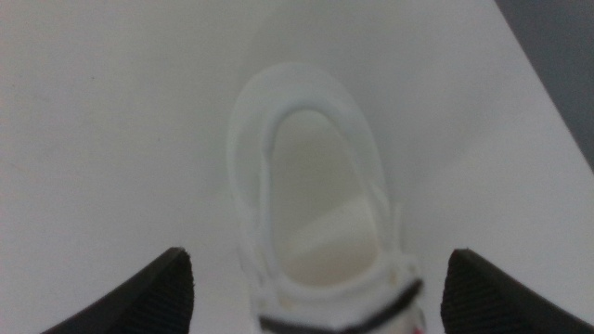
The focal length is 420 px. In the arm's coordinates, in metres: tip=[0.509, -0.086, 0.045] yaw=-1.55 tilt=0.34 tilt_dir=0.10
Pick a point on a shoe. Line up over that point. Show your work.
Shoe: at (311, 186)
Where the gripper would land: (318, 251)
Offset right in the image ≈ -0.003 m
Offset up in the image ≈ 0.024 m
Image right, in the arm's axes = (cos(yaw), sin(yaw)) = (cos(-1.55), sin(-1.55)) = (0.021, -1.000)
Image up, in the arm's axes = (-sin(yaw), cos(yaw)) = (1.000, 0.021)
Move = offset right × image right + offset up × image up = -0.003 × (0.021, -1.000) + 0.024 × (1.000, 0.021) = (0.024, 0.004) m
Goal = tip + move = (0.509, -0.086) + (0.024, 0.004) = (0.533, -0.082) m
Distance to move = √(0.024² + 0.004²) = 0.024 m
Lined up to begin with (within 0.02 m)? 0.024 ≥ 0.02, so no
